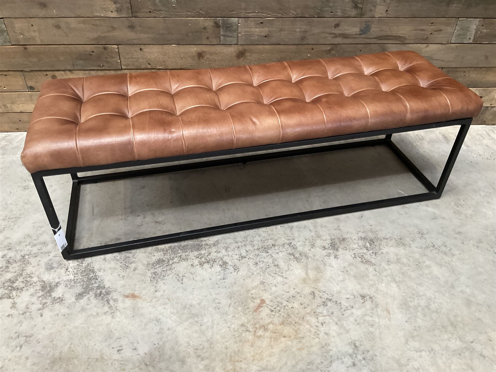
Ranking the leather seat cushion at [236, 106] and the wood plank at [122, 32] by distance from the camera, which comes out farther?
Answer: wood plank
Which is closer to the camera if you compare pixel [436, 24] and pixel [78, 240]?
Answer: pixel [78, 240]
I want to know how far pixel [74, 57] is from the camera. Give it in m. Round it. Leave out the unit.
Answer: 2.3
What is the depth value of pixel [27, 13] (m)? Round it. Leave out the unit.
Answer: 2.2
